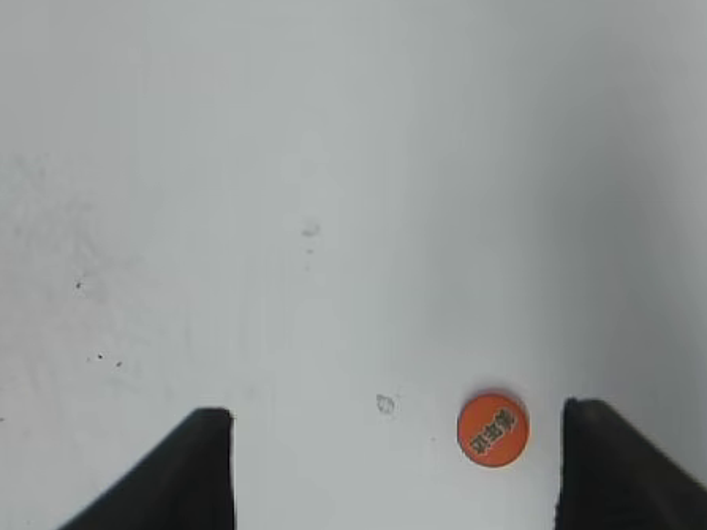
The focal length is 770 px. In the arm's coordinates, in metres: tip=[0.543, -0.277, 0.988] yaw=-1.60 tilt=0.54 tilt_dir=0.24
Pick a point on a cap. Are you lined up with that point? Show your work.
Cap: pixel (492, 431)
Going straight down, the gripper lands at: (465, 406)
Error right in the picture ~ 0.010 m
Error up in the picture ~ -0.009 m
Picture right, in the arm's axes = (cos(yaw), sin(yaw)) = (cos(-1.60), sin(-1.60)) = (-0.029, -1.000)
Picture up, in the arm's axes = (-sin(yaw), cos(yaw)) = (1.000, -0.029)
Move = error right * picture right + error up * picture up = 0.010 * (-0.029, -1.000) + (-0.009) * (1.000, -0.029) = (-0.009, -0.010) m
Target = tip + move = (0.543, -0.277) + (-0.009, -0.010) = (0.534, -0.287) m
Length of the move = sqrt((-0.009)**2 + (-0.010)**2) = 0.013 m
Lined up (within 0.02 m)? 0.013 < 0.02, so yes
